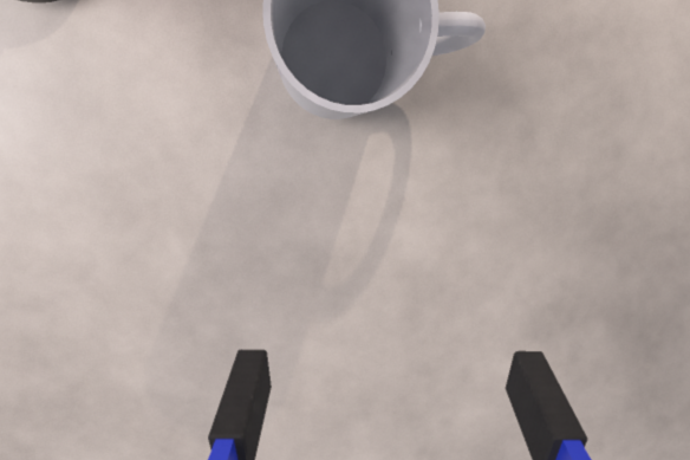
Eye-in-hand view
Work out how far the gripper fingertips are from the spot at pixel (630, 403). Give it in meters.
0.368 m
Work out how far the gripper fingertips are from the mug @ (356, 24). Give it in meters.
0.236 m
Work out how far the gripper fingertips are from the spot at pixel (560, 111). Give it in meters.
0.268 m
